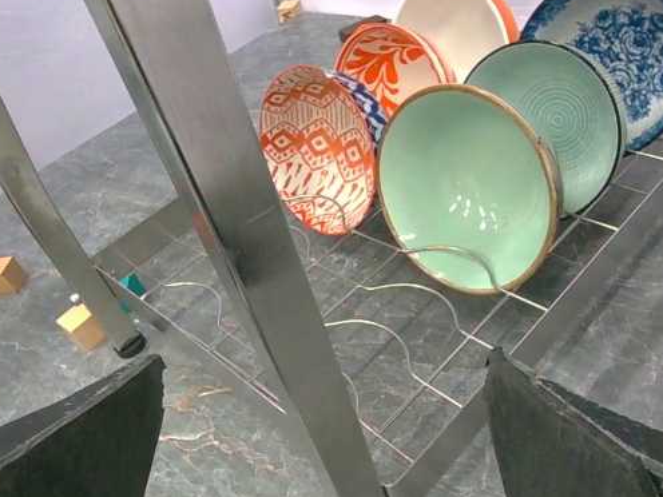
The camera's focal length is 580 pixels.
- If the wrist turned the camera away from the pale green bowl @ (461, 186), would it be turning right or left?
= left
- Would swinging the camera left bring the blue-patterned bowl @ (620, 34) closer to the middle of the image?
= no
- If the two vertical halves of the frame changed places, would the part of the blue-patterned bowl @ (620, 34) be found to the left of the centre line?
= yes
